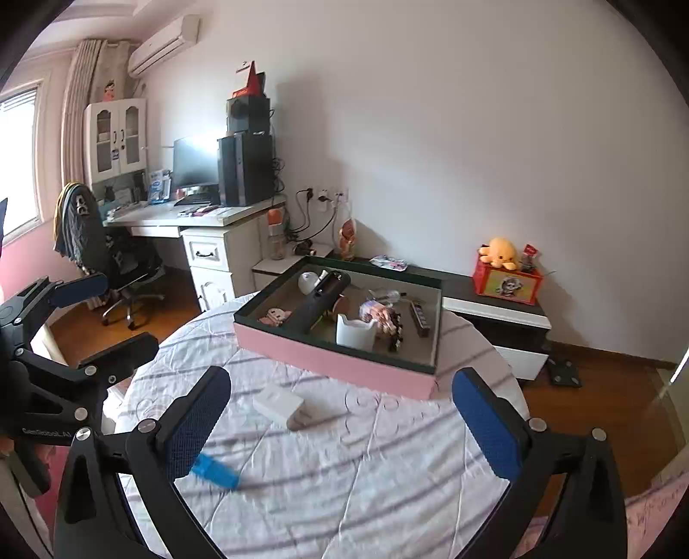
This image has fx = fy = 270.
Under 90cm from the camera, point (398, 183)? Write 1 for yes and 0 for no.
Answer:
0
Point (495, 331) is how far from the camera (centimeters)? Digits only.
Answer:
107.0
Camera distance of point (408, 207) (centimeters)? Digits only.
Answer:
127.2
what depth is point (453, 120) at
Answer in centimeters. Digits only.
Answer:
98.7
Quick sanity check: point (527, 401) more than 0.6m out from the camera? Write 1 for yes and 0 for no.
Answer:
1
